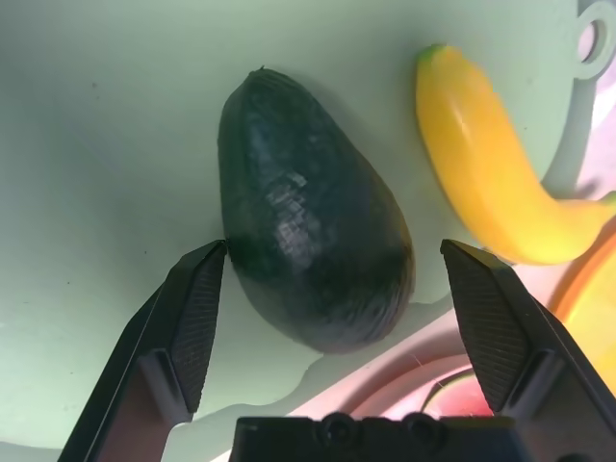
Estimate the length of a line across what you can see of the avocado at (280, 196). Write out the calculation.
Real size ≈ 8.9 cm
Endpoints: (220, 119), (388, 333)
Size in the image = √((388 − 220)² + (333 − 119)²) = 272 px
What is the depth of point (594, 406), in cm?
6.6
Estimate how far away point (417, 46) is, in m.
0.151
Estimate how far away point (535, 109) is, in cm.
18.6
